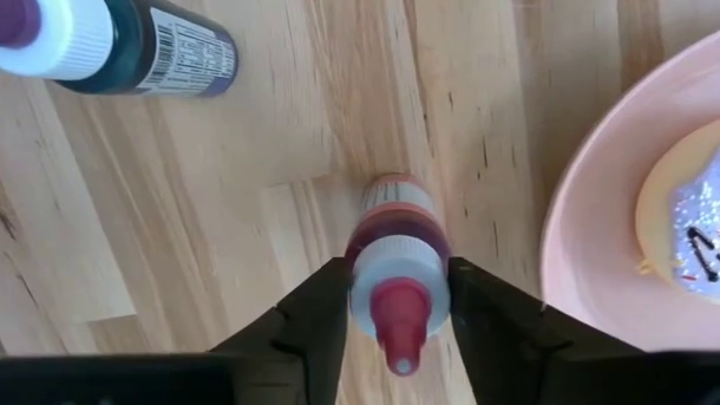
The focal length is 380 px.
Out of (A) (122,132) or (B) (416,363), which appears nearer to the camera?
(B) (416,363)

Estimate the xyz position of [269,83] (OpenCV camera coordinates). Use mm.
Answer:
(-42, -56, 179)

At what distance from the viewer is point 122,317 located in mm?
215

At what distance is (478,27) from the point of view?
0.552 ft

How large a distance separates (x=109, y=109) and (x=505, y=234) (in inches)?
8.07

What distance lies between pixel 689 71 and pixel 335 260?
6.29 inches

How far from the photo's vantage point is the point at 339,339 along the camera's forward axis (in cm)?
8.8

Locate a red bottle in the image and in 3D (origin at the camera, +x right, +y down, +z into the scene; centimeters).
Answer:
[393,223], at (1.0, 0.6, 11.2)

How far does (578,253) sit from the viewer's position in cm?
17.8

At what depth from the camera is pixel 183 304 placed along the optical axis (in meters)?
0.211

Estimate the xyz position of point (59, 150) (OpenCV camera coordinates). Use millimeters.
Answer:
(-152, -26, 193)

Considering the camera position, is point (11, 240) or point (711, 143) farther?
point (11, 240)

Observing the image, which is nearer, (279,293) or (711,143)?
(711,143)

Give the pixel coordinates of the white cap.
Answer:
(366, 288)

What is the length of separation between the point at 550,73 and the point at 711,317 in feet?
0.480

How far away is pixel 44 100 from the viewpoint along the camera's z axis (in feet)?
0.615

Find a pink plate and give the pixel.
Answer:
[595,229]

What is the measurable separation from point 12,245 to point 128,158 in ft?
0.285

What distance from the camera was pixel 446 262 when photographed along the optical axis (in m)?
0.104

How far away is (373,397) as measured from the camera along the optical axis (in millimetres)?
219
